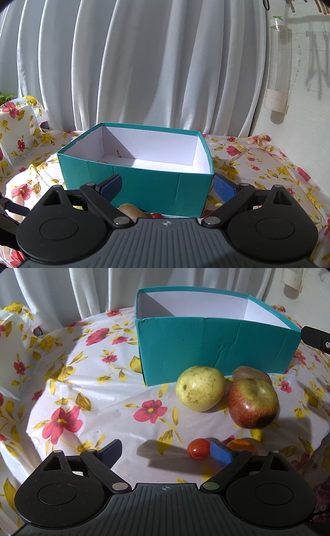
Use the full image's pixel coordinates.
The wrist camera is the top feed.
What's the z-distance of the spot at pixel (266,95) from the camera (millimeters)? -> 505
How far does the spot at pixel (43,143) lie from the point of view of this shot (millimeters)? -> 463
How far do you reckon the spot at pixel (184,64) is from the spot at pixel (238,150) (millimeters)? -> 406
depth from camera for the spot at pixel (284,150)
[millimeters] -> 506
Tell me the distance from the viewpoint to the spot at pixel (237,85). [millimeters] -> 605
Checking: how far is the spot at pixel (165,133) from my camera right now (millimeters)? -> 426
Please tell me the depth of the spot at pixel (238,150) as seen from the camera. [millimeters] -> 573
